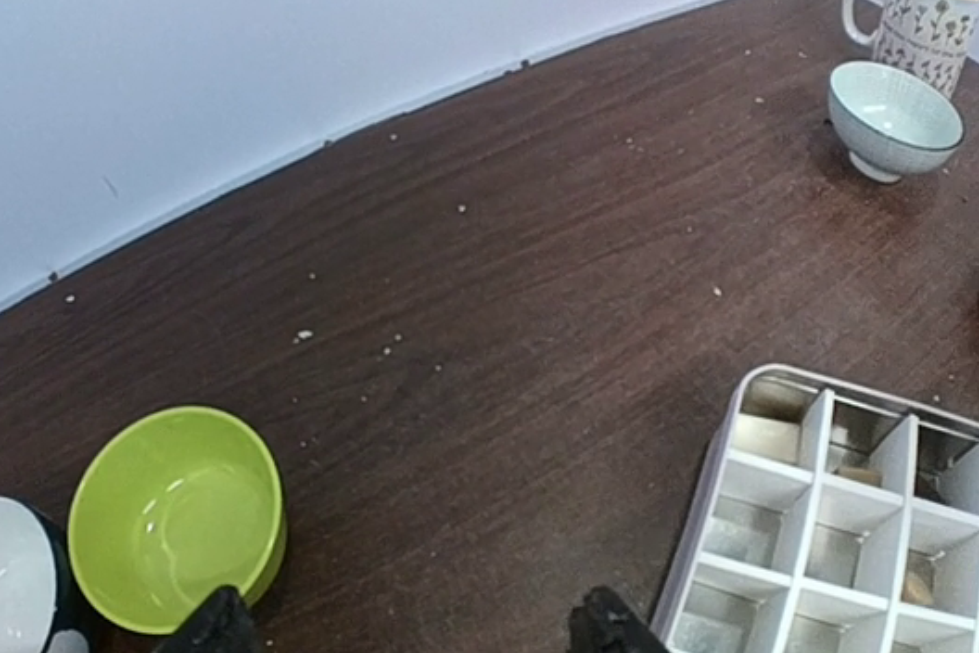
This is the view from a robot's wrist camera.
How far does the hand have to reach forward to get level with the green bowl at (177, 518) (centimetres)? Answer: About 16.1 centimetres.
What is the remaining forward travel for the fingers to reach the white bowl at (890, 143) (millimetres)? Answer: About 273 millimetres.
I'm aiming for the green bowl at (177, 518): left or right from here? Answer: Left.
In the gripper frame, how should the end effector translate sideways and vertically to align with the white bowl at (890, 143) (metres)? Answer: Right: 0.318 metres, then up: 0.047 metres.
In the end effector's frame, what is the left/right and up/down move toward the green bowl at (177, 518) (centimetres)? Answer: Left: 12.3 centimetres, then down: 14.4 centimetres.
